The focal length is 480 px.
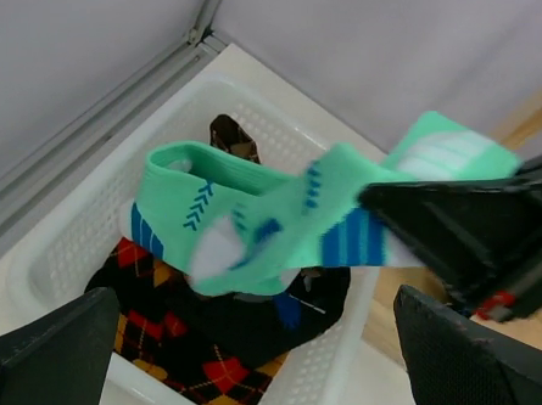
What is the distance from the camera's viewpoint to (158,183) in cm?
39.9

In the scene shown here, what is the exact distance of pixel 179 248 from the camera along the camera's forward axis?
418mm

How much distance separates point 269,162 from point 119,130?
7.74 inches

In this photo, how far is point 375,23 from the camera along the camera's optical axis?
27.62 inches

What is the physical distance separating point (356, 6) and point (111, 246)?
49.0 cm

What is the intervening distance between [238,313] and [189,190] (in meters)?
0.122

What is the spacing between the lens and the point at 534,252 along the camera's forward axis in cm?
23.1

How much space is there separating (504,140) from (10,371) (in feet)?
1.499

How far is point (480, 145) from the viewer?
0.261 m

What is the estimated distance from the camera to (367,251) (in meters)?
0.275

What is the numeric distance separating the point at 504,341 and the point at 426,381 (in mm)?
29

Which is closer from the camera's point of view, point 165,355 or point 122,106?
point 165,355

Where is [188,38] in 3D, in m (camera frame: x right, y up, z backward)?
(-0.133, 0.261, -0.772)

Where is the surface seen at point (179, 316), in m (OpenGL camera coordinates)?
(-0.083, -0.103, -0.420)

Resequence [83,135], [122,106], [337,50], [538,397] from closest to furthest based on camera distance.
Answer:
[538,397] → [83,135] → [122,106] → [337,50]

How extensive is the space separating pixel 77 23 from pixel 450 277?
0.411 meters

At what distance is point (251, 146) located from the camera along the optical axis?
0.536 metres

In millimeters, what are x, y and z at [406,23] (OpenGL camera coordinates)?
(187, 248, -687)

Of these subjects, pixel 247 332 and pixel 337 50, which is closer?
pixel 247 332

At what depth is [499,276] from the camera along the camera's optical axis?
23.8 cm

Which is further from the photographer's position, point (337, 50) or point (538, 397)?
point (337, 50)

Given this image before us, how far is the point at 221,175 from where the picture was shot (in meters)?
0.426

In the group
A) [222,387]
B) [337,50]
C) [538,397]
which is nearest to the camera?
[538,397]
